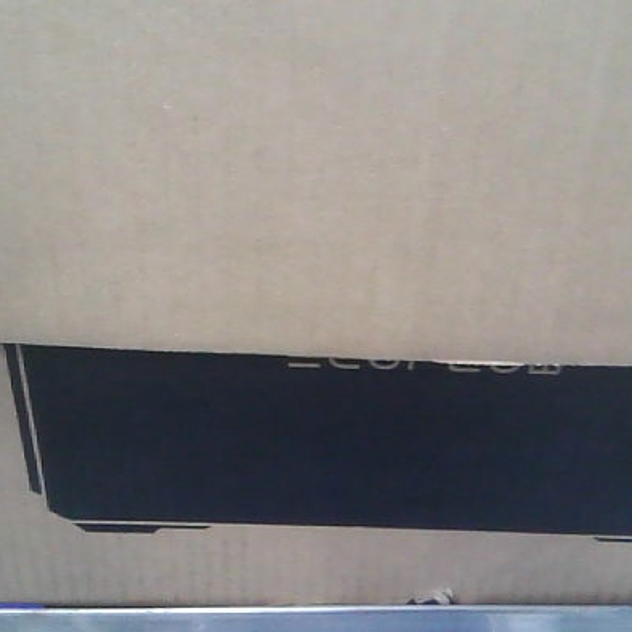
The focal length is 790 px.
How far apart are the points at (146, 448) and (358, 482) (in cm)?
7.1
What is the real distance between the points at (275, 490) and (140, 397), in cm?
5.6
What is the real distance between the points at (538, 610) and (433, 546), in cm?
5.0
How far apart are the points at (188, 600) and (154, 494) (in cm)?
5.1
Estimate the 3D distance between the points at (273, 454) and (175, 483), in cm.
3.5
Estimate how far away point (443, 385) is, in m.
0.246
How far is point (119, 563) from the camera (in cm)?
28.3
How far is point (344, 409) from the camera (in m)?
0.250
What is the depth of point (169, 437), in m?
0.254
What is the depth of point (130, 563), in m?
0.283
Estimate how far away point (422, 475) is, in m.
0.262
